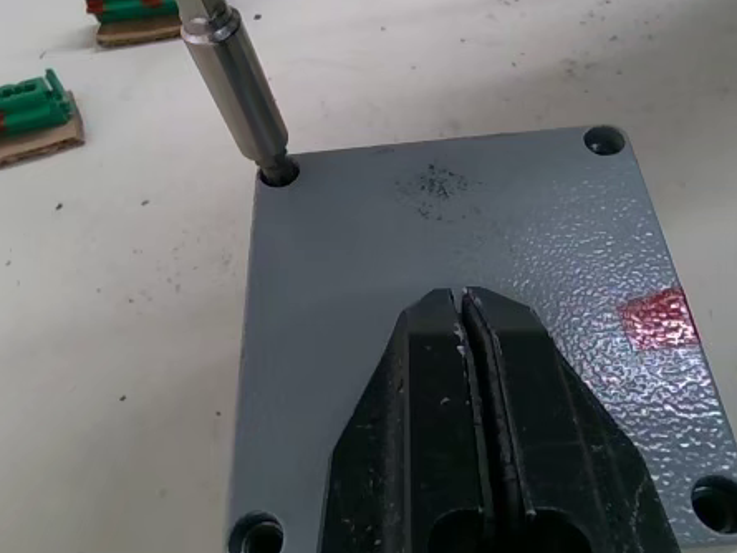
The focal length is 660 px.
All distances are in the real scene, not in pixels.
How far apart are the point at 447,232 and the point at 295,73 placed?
0.135m

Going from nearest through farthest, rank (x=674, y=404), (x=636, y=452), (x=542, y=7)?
(x=636, y=452), (x=674, y=404), (x=542, y=7)

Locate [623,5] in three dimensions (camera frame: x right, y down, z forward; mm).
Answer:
(92, -97, 227)

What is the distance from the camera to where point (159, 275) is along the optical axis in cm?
18.5

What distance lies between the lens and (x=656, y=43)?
0.704 feet

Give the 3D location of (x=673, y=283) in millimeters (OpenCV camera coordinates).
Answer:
(49, 1, 103)

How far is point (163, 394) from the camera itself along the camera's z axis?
0.165m

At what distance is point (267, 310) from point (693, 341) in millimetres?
67

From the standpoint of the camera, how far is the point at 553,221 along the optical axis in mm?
111

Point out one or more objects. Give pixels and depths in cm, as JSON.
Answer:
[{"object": "shallow grey plastic lid", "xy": [361, 269], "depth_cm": 10.9}]

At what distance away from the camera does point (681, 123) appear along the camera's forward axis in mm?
194

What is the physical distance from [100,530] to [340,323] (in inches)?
3.41

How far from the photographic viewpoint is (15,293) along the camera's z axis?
188 mm

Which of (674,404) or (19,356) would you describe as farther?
(19,356)

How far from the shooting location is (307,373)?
100 mm

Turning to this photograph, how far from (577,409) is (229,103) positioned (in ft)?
0.252

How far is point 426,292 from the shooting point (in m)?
0.106

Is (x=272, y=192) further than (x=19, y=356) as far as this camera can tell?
No
